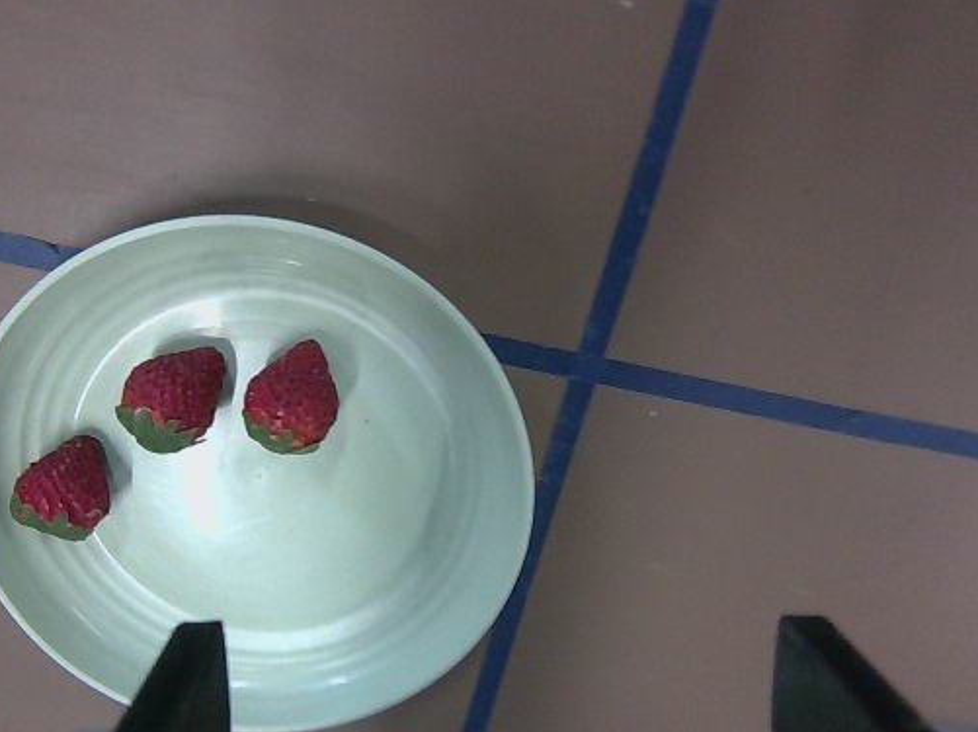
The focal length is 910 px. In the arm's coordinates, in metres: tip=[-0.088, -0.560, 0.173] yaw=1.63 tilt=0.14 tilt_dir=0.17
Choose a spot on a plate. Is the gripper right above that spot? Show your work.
Plate: at (354, 565)
Where the gripper would land: (469, 374)
Gap right in the image ≈ -0.044 m
Gap up in the image ≈ -0.080 m
Image right, in the arm's axes = (cos(yaw), sin(yaw)) = (cos(1.63), sin(1.63)) = (-0.059, 0.998)
Image up, in the arm's axes = (-sin(yaw), cos(yaw)) = (-0.998, -0.059)
Move = gap right * image right + gap up * image up = -0.044 * (-0.059, 0.998) + (-0.080) * (-0.998, -0.059) = (0.082, -0.039) m
Goal = tip + move = (-0.088, -0.560) + (0.082, -0.039) = (-0.006, -0.599) m
Distance to move = sqrt(0.082^2 + (-0.039)^2) = 0.091 m
Lined up (within 0.02 m)? 0.091 >= 0.02, so no
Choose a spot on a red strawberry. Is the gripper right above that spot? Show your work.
Red strawberry: at (289, 399)
Where the gripper would land: (469, 374)
Gap right in the image ≈ -0.058 m
Gap up in the image ≈ -0.004 m
Image right, in the arm's axes = (cos(yaw), sin(yaw)) = (cos(1.63), sin(1.63)) = (-0.059, 0.998)
Image up, in the arm's axes = (-sin(yaw), cos(yaw)) = (-0.998, -0.059)
Move = gap right * image right + gap up * image up = -0.058 * (-0.059, 0.998) + (-0.004) * (-0.998, -0.059) = (0.007, -0.058) m
Goal = tip + move = (-0.088, -0.560) + (0.007, -0.058) = (-0.081, -0.618) m
Distance to move = sqrt(0.007^2 + (-0.058)^2) = 0.058 m
Lined up (within 0.02 m)? 0.058 >= 0.02, so no
